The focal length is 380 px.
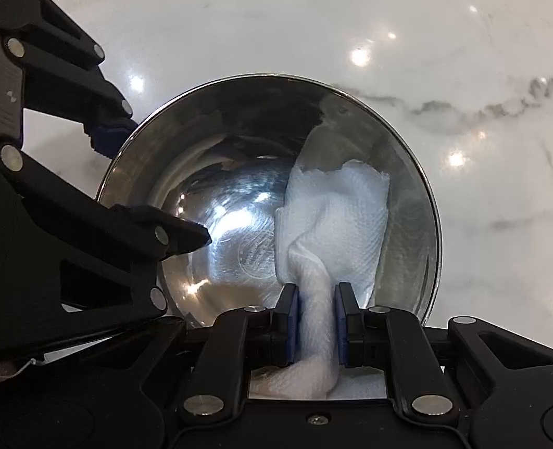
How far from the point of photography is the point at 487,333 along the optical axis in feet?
0.26

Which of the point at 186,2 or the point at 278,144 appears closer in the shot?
the point at 278,144

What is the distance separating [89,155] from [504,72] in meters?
0.29

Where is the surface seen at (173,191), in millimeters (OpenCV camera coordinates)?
(-42, -13, 154)

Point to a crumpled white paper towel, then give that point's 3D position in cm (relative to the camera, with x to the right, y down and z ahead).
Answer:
(337, 208), at (2.3, -0.6, 15.0)

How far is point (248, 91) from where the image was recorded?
138 mm

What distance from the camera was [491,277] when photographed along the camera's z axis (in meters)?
0.21

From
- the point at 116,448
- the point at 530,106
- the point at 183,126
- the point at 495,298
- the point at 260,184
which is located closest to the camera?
the point at 116,448

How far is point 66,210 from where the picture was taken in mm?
91

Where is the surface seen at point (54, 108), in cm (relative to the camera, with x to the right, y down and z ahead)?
(-8.4, -4.1, 12.4)

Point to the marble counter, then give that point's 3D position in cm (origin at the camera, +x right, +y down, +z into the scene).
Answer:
(529, 111), at (18.2, -8.1, 23.1)

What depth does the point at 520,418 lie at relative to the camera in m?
0.05

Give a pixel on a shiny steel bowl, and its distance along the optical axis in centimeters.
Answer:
(407,214), 14.4 centimeters

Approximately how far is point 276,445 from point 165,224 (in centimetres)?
9.5

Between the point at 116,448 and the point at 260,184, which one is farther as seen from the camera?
the point at 260,184

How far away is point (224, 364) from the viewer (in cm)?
7.1

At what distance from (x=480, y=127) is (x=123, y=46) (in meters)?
0.25

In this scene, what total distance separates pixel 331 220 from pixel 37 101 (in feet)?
0.39

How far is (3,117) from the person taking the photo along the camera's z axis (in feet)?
0.26

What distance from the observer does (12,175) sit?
0.249ft
